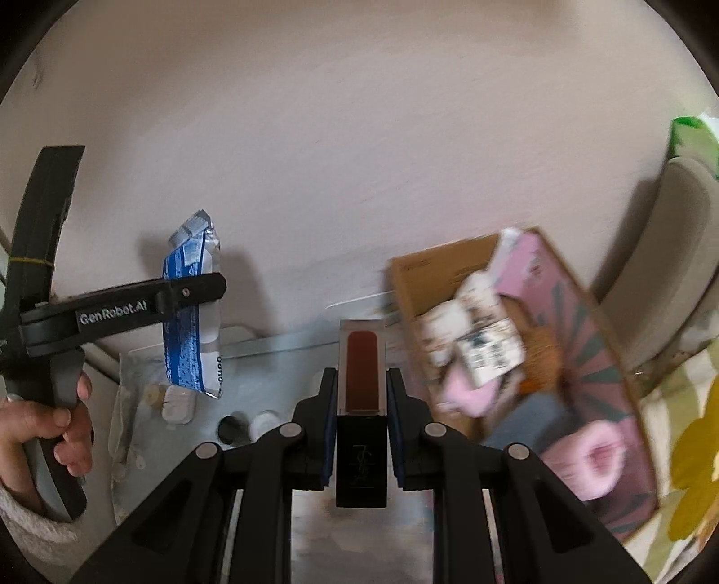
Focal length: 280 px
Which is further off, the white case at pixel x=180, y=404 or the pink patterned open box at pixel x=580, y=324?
The white case.
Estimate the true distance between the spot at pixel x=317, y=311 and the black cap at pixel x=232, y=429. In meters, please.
Approx. 0.179 meters.
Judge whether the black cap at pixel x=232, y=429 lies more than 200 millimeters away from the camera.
Yes.
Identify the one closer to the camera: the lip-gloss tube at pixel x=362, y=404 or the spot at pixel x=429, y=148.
The lip-gloss tube at pixel x=362, y=404.
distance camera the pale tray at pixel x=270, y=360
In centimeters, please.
Approx. 34.6 centimeters.
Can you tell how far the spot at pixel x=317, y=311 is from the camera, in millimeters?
Approx. 346 millimeters.
